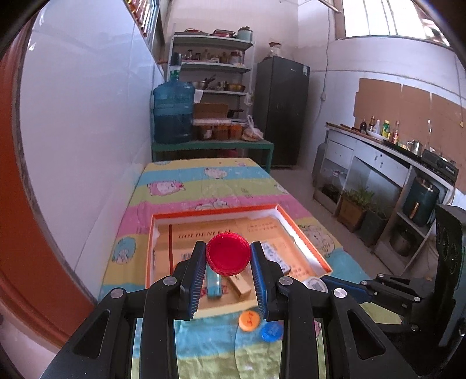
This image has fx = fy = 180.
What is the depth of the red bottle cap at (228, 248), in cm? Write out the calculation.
Real size ≈ 3.0 cm
Endpoints: (228, 232), (228, 276)
Size in pixels = 276 - 232 = 44 px
Distance from the camera = focal length × real size / size in pixels = 180 × 3.0 / 44 = 12.3 cm
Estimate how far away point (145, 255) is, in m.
0.300
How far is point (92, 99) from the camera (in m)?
0.215
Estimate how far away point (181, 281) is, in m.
0.080
